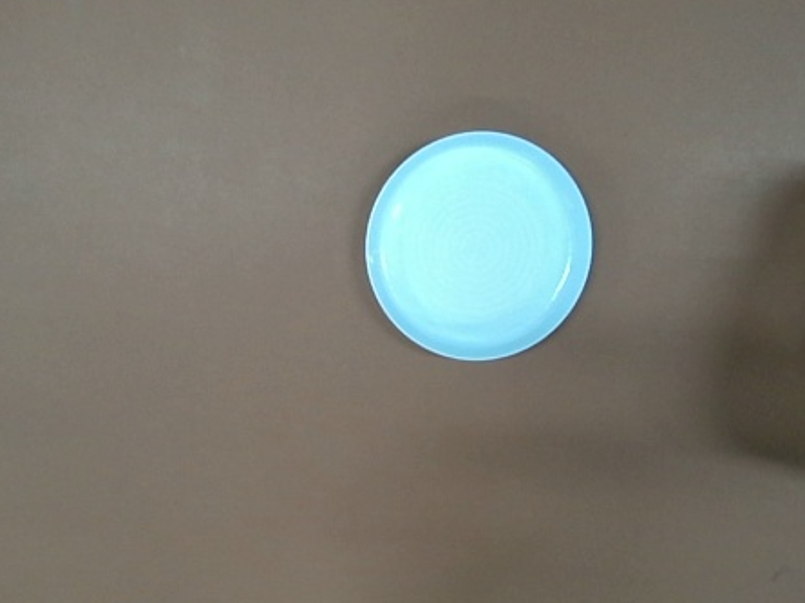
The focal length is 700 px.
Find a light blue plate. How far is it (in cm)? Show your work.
Position in the image: (480, 223)
Edge pixels: (478, 133), (478, 359)
Apparent span = 359 − 133 = 226 px
Physical span ≈ 18.5 cm
Depth = focal length × physical span ÷ apparent span = 700 × 18.5 ÷ 226 = 57.3 cm
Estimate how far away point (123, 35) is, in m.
0.57
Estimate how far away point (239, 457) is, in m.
0.64
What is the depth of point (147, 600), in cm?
67.8
